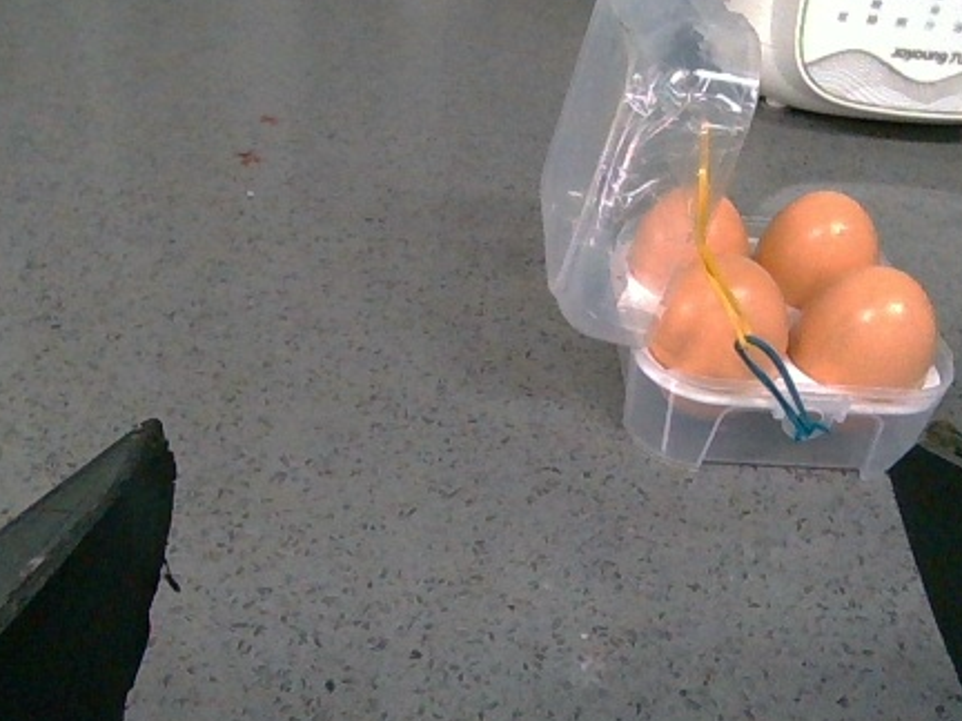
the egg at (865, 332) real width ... 0.039 metres.
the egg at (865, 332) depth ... 0.257 metres.
